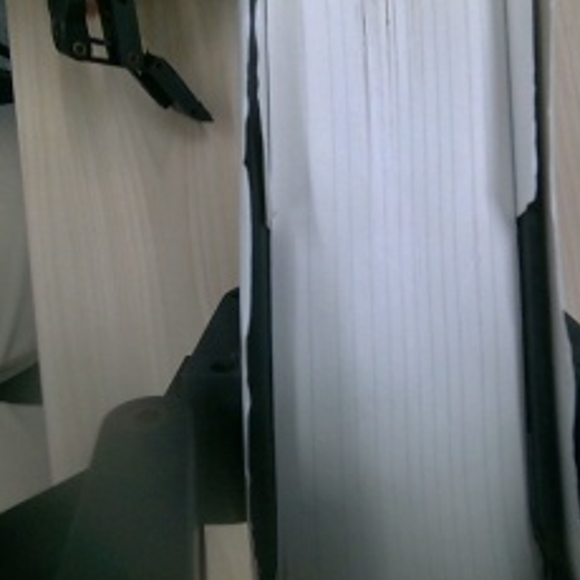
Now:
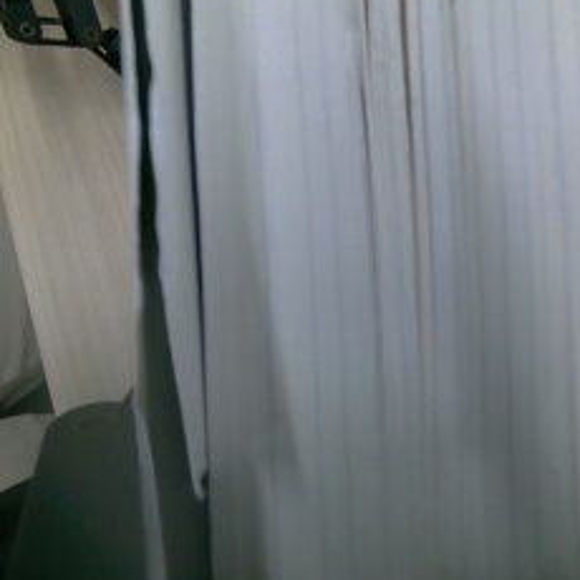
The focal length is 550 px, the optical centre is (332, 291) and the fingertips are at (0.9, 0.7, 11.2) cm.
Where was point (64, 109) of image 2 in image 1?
[93, 123]
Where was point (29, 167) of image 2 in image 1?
[53, 173]
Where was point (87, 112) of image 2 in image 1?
[112, 125]
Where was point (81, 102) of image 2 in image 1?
[110, 117]
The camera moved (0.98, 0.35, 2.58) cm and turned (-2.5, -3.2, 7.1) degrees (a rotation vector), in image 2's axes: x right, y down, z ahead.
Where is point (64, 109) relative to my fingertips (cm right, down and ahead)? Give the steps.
Match in image 1: (93, 123)
Lens distortion: small
Without the rotation = (93, 123) rotated by (2.5, 3.2, -7.1) degrees = (106, 130)
Parallax in x = 106 − 64 = 42 px
Pixels from centre = 106 − 332 = -226 px
Depth = (focal length × move right − pixels from centre × move ahead) ÷ parallax = (550 × 0.98 − (-226) × 2.58) ÷ 42 = (539 − (-583.08)) ÷ 42 = 1122.08 ÷ 42 = 26.7 cm
Right of the camera = (x − centre x) × depth ÷ focal length = (64 − 332) × 26.7 ÷ 550 = -13.0 cm
Down from the camera = (y − centre y) × depth ÷ focal length = (109 − 291) × 26.7 ÷ 550 = -8.8 cm
From the fingertips = (right, down, depth) − fingertips = (-13.0, -8.8, 26.7) − (0.9, 0.7, 11.2) = (-13.9, -9.5, 15.5) cm
Between the fingers? no
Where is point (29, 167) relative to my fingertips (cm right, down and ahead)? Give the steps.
Match in image 1: (53, 173)
Lens distortion: small
Without the rotation = (53, 173) rotated by (2.5, 3.2, -7.1) degrees = (75, 184)
Parallax in x = 75 − 29 = 46 px
Pixels from centre = 75 − 332 = -257 px
Depth = (focal length × move right − pixels from centre × move ahead) ÷ parallax = (550 × 0.98 − (-257) × 2.58) ÷ 46 = (539 − (-663.06)) ÷ 46 = 1202.06 ÷ 46 = 26.1 cm
Right of the camera = (x − centre x) × depth ÷ focal length = (29 − 332) × 26.1 ÷ 550 = -14.4 cm
Down from the camera = (y − centre y) × depth ÷ focal length = (167 − 291) × 26.1 ÷ 550 = -5.9 cm
From the fingertips = (right, down, depth) − fingertips = (-14.4, -5.9, 26.1) − (0.9, 0.7, 11.2) = (-15.3, -6.6, 14.9) cm
Between the fingers? no
